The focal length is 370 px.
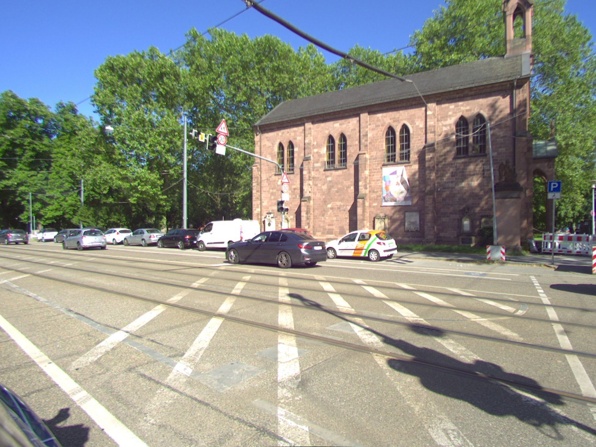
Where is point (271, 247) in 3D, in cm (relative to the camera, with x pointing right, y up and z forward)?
(-101, -92, 1432)

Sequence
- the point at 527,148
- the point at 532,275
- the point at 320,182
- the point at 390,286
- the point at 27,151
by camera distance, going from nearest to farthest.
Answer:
the point at 390,286
the point at 532,275
the point at 527,148
the point at 320,182
the point at 27,151

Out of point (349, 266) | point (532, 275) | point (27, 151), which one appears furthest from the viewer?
point (27, 151)

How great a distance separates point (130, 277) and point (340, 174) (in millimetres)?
17697

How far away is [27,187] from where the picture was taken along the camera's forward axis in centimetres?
5333

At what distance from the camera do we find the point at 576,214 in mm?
43990

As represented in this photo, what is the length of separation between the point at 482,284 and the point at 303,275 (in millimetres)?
5450

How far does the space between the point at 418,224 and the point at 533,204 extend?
21.3 ft

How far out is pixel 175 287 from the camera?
10025mm

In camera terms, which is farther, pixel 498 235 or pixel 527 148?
pixel 527 148

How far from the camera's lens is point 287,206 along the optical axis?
1148 inches

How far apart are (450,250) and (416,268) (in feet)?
20.8

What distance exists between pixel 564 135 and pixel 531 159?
11.0 meters

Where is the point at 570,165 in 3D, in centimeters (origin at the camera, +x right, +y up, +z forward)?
(2343, 487, 3102)

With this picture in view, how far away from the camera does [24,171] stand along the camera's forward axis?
2112 inches

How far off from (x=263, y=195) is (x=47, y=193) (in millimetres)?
40150

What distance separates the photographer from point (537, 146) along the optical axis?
2302 centimetres

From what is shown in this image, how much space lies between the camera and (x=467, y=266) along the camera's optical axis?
1576 centimetres

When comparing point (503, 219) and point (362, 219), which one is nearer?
point (503, 219)

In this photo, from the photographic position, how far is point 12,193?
52.5 metres

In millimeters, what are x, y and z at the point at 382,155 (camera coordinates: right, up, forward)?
(5775, 4485, 24998)

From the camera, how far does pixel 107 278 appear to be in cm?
1196
